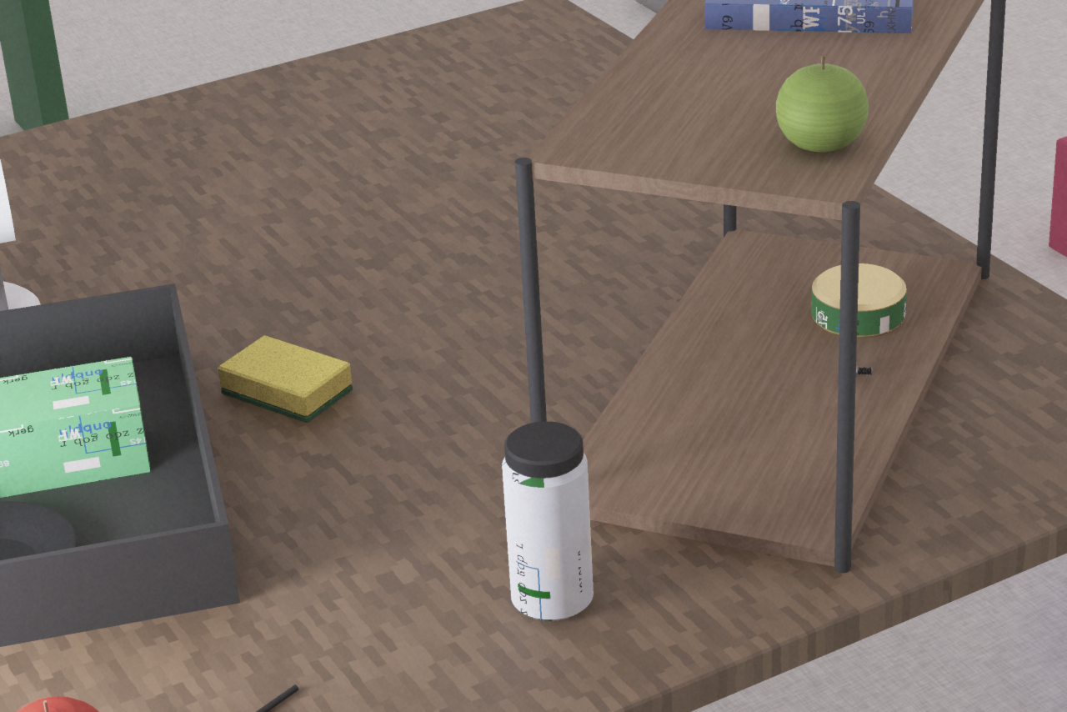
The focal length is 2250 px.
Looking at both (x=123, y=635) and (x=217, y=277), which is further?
(x=217, y=277)

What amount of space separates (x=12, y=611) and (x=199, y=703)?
172 mm

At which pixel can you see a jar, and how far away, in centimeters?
[548,520], 166.5 centimeters

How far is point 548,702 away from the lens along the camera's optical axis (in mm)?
1637

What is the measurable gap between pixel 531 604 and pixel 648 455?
227 millimetres

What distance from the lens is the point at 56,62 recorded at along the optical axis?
4384mm

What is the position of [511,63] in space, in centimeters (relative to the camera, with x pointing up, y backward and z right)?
(34.2, -263.8, -2.6)

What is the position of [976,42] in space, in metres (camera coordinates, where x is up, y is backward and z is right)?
(0.656, -4.726, 0.929)

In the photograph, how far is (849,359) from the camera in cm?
165.4

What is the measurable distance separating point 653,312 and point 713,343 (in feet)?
0.325

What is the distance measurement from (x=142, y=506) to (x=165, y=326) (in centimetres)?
24.7

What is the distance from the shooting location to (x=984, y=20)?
4.827 m

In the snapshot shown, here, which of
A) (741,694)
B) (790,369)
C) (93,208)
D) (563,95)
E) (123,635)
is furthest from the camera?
(741,694)

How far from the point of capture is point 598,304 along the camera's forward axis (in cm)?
213.6

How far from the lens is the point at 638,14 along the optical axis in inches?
195.00

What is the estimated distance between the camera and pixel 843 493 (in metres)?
1.715

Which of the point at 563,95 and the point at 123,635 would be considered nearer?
the point at 123,635

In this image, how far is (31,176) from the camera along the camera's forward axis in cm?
244.2
